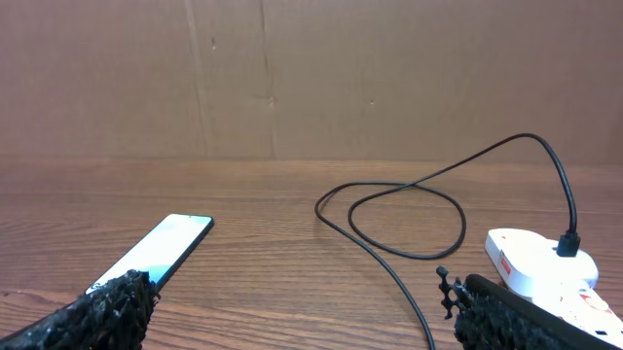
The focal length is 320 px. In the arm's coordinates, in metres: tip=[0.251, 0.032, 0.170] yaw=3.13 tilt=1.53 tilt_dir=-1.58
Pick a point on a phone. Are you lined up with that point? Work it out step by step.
Phone: pixel (165, 247)
Going straight down, the gripper lands: below the image
Offset right in the image ≈ -0.187 m
Offset up in the image ≈ 0.239 m
Image right, in the arm's axes = (cos(yaw), sin(yaw)) = (cos(3.13), sin(3.13)) = (-1.000, 0.012)
Image up, in the arm's axes = (-sin(yaw), cos(yaw)) = (-0.012, -1.000)
Move = offset right × image right + offset up × image up = -0.187 × (-1.000, 0.012) + 0.239 × (-0.012, -1.000) = (0.184, -0.241) m
Target = tip + move = (0.251, 0.032) + (0.184, -0.241) = (0.435, -0.209) m
Length of the move = √(0.184² + (-0.241)²) = 0.303 m
Lined up (within 0.02 m)? 0.303 ≥ 0.02, so no
